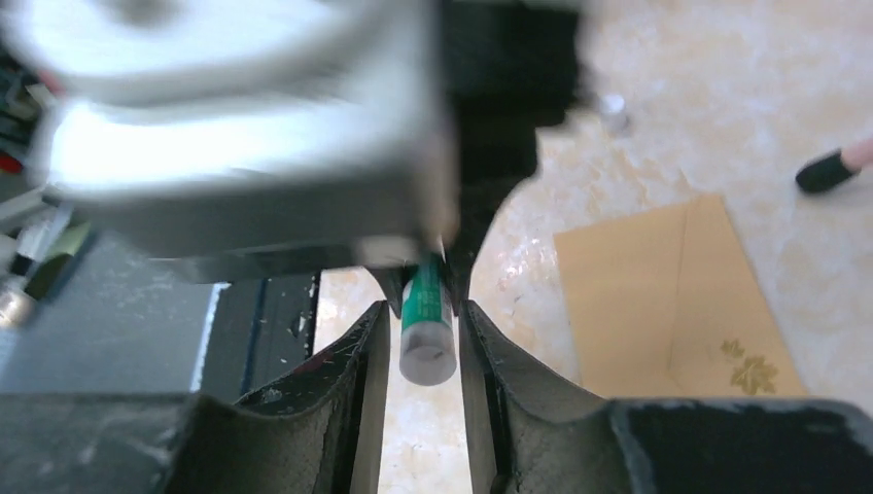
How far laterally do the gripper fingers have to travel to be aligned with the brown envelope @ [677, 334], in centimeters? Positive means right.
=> 14.9
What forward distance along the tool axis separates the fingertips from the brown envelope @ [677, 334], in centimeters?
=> 5.2
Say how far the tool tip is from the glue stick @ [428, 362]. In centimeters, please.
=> 1.8
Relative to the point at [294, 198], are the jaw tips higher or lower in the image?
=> lower
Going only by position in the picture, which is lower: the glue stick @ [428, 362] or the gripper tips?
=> the glue stick @ [428, 362]
